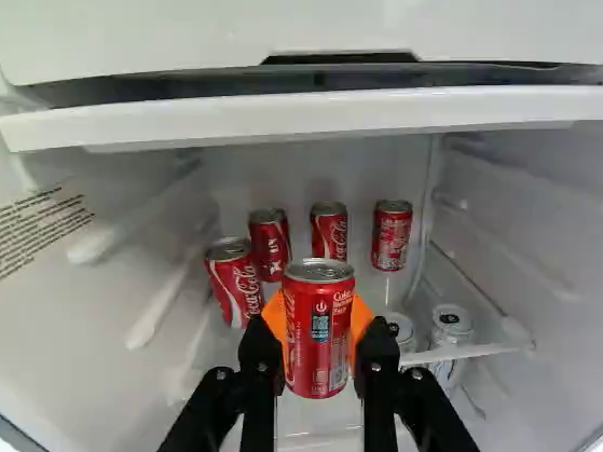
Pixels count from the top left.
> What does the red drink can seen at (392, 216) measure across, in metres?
Approximately 0.054 m.
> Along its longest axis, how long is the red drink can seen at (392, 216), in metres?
Approximately 0.110 m.
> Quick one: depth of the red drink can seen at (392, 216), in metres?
Approximately 0.366 m.
